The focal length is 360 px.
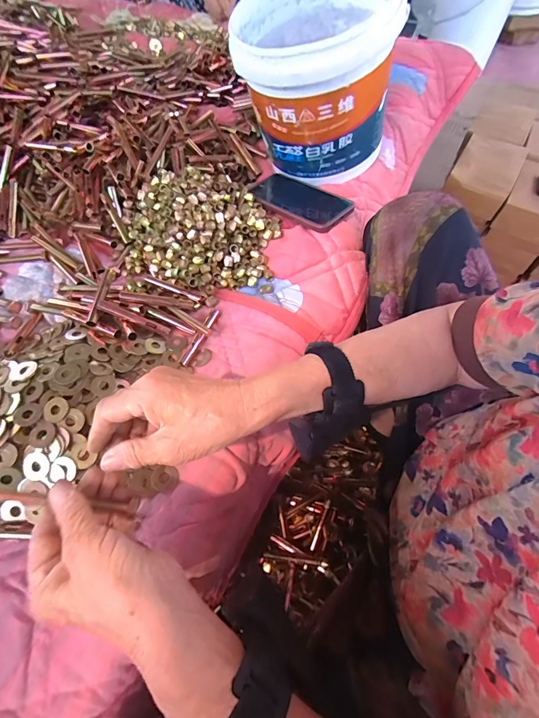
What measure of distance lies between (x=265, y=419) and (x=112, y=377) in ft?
0.666

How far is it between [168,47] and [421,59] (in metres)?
0.594

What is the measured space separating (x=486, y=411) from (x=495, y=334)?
156 mm

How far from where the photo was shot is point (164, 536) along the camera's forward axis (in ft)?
1.067

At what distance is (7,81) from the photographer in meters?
0.527

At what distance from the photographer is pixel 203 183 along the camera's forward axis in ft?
1.695

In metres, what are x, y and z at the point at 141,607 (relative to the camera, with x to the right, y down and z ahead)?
(-0.075, 0.144, 0.216)

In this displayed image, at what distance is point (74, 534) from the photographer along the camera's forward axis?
23.4 centimetres

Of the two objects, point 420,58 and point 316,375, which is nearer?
point 316,375

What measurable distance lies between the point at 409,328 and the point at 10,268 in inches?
21.30

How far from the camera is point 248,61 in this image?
1.356 ft

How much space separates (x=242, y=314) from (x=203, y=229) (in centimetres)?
13.9

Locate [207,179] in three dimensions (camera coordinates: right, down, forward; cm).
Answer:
(-9.5, -27.3, 52.8)

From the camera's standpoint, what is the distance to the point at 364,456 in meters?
0.677

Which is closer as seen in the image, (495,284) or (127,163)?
(495,284)

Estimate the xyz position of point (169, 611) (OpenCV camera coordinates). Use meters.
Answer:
(-0.061, 0.152, 0.224)

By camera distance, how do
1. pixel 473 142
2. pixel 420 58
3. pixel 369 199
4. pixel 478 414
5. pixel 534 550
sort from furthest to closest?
pixel 473 142 → pixel 420 58 → pixel 369 199 → pixel 478 414 → pixel 534 550

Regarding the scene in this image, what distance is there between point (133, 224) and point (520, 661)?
23.00 inches

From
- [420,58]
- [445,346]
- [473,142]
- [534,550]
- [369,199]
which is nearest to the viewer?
[534,550]

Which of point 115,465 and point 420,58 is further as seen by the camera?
point 420,58

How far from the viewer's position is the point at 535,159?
88.2 centimetres

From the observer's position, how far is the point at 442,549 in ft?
1.043

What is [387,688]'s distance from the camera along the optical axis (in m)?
0.314
